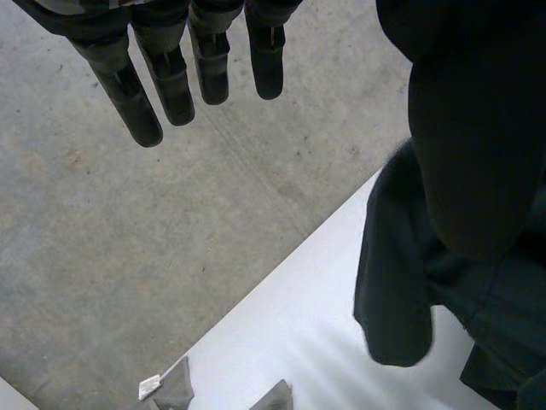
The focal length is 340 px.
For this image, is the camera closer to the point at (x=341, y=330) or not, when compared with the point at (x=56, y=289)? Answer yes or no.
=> yes
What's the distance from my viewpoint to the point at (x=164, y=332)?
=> 644 millimetres
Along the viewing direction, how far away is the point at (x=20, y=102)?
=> 568 millimetres
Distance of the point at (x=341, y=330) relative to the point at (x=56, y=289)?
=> 503 millimetres
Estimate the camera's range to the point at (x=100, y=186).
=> 607 millimetres
